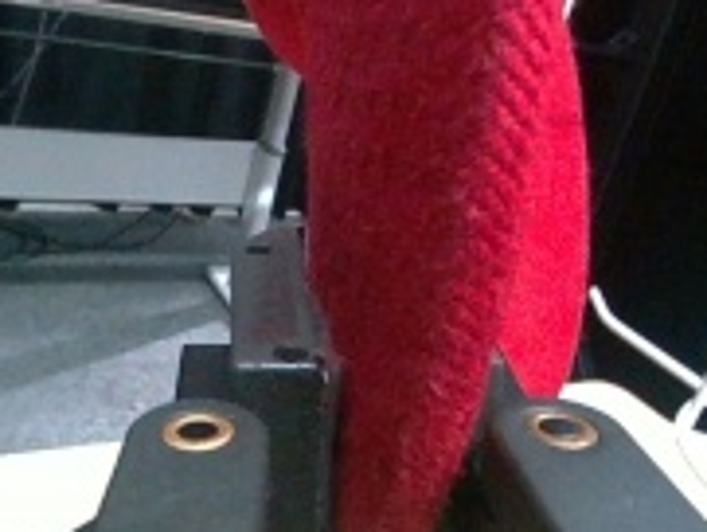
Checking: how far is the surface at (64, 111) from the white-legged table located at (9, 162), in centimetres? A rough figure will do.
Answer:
21 centimetres
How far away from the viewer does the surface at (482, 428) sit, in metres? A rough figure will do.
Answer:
0.08 metres
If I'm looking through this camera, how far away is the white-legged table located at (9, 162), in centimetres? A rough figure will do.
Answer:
154 centimetres
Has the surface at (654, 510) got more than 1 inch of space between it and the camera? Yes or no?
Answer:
Yes
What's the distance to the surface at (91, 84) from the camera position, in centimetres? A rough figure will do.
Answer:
170 centimetres
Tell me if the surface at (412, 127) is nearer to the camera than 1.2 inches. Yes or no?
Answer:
No
